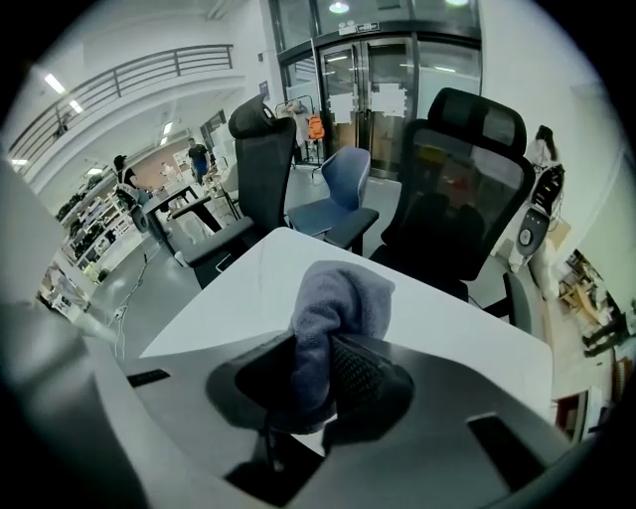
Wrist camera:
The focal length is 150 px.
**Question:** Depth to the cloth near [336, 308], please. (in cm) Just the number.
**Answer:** 9.7

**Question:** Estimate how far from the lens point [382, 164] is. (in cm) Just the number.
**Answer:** 230.5

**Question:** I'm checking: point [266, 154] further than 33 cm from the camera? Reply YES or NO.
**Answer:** YES.

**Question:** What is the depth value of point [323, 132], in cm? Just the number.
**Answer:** 224.1

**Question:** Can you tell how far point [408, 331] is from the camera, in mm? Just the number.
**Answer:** 173

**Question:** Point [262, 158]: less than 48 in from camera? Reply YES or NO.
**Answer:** YES.

